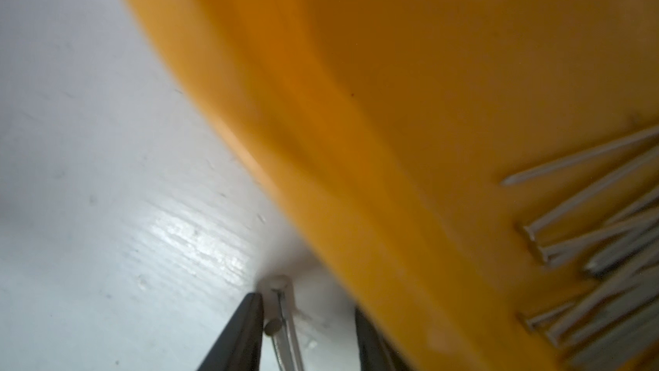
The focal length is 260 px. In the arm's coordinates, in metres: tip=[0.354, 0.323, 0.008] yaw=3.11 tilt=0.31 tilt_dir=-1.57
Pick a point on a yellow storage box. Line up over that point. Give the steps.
Yellow storage box: pixel (419, 68)
Where the gripper would land: (310, 306)
Offset right in the image ≈ 0.031 m
Offset up in the image ≈ 0.077 m
Image right, in the arm's axes = (cos(yaw), sin(yaw)) = (cos(3.11), sin(3.11)) = (-1.000, 0.032)
Image up, in the arm's axes = (-sin(yaw), cos(yaw)) = (-0.032, -1.000)
Move = offset right · image right + offset up · image up = 0.031 · (-1.000, 0.032) + 0.077 · (-0.032, -1.000) = (-0.033, -0.076) m
Target = tip + move = (0.354, 0.323) + (-0.033, -0.076) = (0.321, 0.247) m
Length of the move = √((-0.033)² + (-0.076)²) = 0.083 m
Lined up before the move (within 0.02 m)? 0.083 ≥ 0.02, so no
